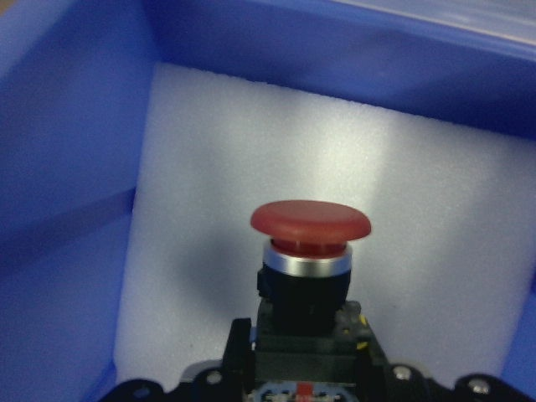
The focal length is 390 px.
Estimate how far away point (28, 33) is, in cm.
8.6
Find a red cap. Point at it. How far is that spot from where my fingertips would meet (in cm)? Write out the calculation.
Where the fingertips would meet: pixel (298, 341), depth ≈ 16.0 cm
Red cap: pixel (302, 228), depth ≈ 12.4 cm
Forward = object depth - fingertip depth = 12.4 - 16.0 = -3.6 cm
Right of the fingertips ≈ -0.1 cm
Down from the fingertips ≈ -4.9 cm
Distance = √(forward² + right² + down²) = √((-3.6)² + (-0.1)² + (-4.9)²) = 6.1 cm
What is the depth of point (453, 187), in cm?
16.7
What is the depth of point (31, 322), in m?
0.110
